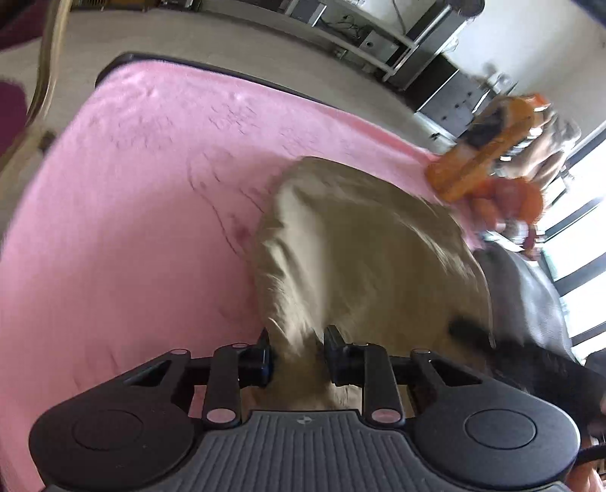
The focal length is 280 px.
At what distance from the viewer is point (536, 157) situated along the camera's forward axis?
1.149 meters

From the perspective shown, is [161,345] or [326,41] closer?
[161,345]

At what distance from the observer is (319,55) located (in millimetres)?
1610

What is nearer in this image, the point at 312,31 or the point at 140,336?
the point at 140,336

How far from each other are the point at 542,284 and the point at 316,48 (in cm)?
215.8

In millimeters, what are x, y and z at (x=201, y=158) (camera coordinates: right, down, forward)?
(-105, -109, 255)

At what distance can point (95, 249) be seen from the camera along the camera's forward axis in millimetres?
171

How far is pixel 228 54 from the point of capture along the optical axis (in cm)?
111.8

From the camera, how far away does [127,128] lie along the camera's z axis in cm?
22.7

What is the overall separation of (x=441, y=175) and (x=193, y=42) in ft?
4.729

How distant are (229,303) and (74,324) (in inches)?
4.75

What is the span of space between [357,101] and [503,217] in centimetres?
134.1

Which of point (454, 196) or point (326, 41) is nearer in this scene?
point (454, 196)

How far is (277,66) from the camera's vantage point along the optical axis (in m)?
1.250

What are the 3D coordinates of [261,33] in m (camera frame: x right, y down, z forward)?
(-0.305, -1.576, 1.407)

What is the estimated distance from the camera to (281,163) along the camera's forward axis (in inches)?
11.96

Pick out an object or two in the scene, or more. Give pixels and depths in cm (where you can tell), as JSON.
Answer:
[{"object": "grey knitted garment", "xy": [530, 295], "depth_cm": 28.3}, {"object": "pink blanket", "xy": [125, 212], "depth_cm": 19.5}, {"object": "orange bottle", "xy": [477, 155], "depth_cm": 38.5}, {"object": "folded khaki garment", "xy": [364, 249]}]

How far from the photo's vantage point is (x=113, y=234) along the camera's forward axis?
0.601 feet
